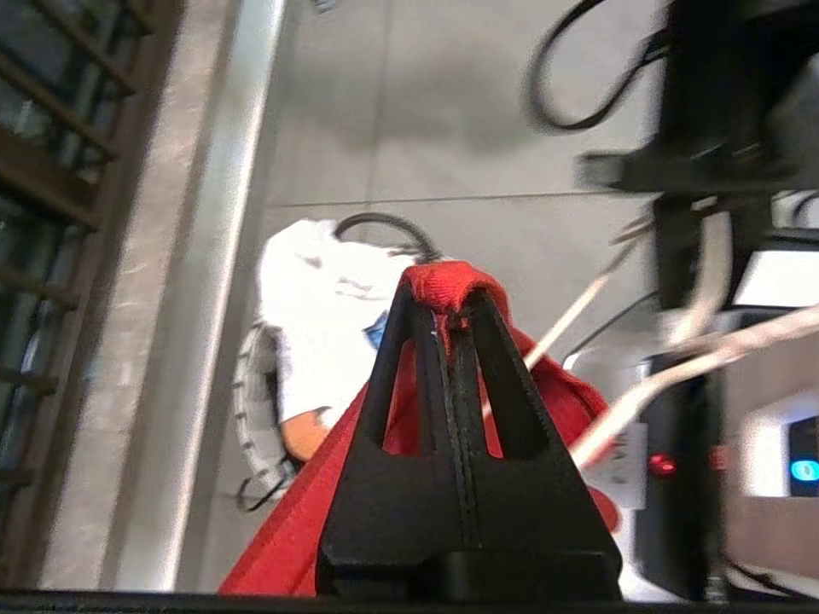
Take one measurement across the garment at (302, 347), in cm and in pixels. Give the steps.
True size ≈ 22.8 cm
Endpoints: (279, 406), (344, 241)
Size in pixels = sqrt((344 - 279)^2 + (406 - 241)^2) = 177 px
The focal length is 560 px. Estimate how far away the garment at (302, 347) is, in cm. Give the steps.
Distance = focal length * true size / size in pixels = 560 * 22.8 / 177 = 72.1 cm
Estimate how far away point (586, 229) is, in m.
1.044
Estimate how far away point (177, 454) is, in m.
0.971
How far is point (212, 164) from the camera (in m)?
1.058
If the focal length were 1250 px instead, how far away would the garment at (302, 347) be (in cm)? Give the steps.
Distance = focal length * true size / size in pixels = 1250 * 22.8 / 177 = 161.0 cm
